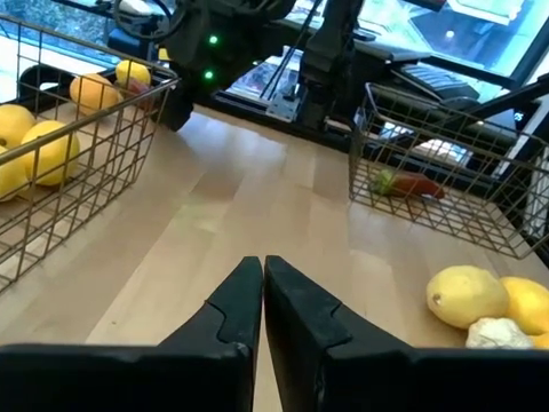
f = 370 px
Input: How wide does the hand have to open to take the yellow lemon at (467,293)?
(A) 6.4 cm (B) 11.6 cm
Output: A
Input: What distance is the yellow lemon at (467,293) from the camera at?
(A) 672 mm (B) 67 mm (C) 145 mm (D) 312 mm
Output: D
